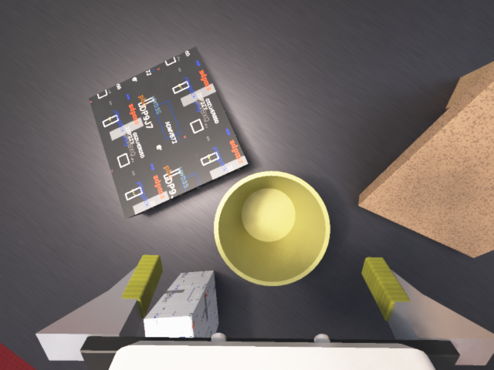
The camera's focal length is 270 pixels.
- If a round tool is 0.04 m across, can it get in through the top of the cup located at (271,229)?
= Yes
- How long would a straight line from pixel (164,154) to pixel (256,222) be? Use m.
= 0.11
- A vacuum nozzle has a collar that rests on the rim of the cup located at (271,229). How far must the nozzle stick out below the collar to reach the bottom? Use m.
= 0.07
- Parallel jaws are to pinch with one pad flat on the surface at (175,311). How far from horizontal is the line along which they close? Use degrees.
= 0
